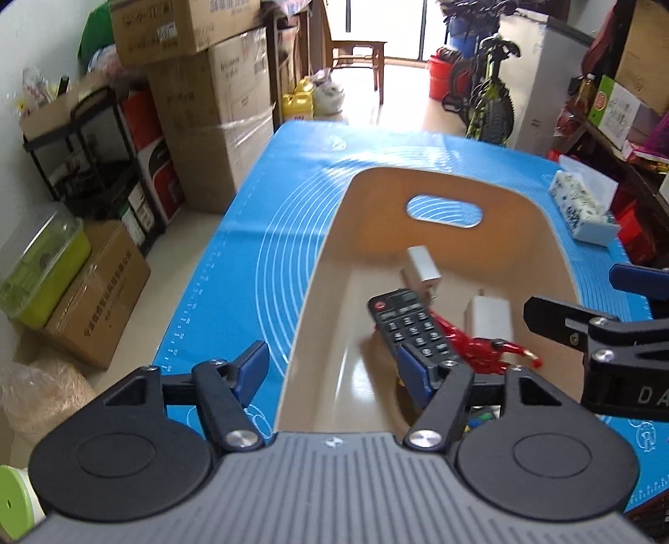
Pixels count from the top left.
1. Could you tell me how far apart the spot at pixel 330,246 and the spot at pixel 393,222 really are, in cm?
11.7
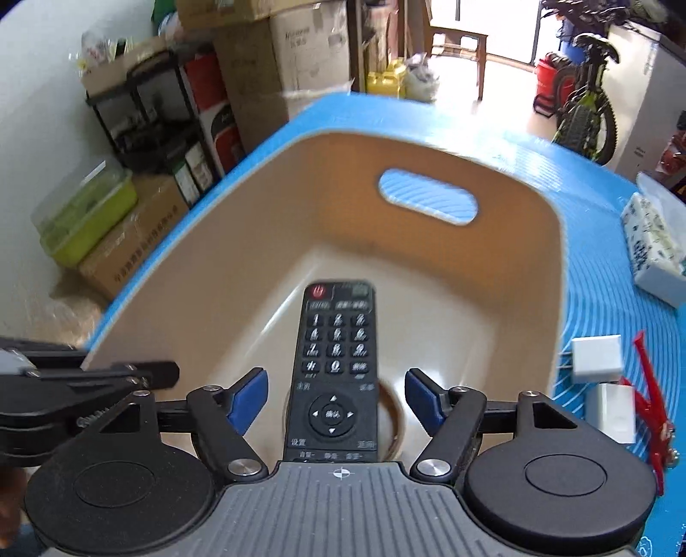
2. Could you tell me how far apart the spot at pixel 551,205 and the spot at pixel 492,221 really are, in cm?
5.2
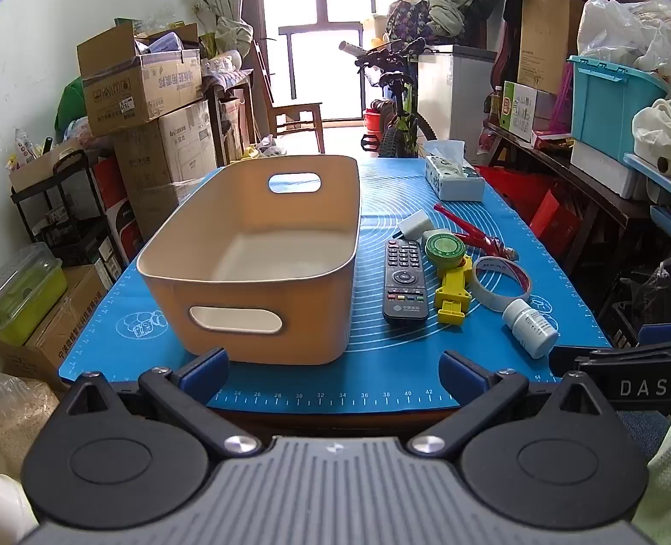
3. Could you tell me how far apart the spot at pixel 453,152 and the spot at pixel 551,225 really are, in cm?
56.7
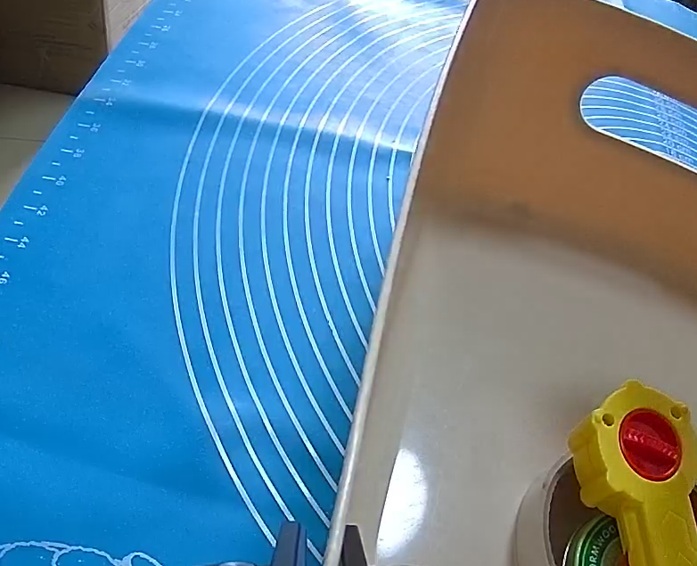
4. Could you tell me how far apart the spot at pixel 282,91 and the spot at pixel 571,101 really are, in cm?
15.4
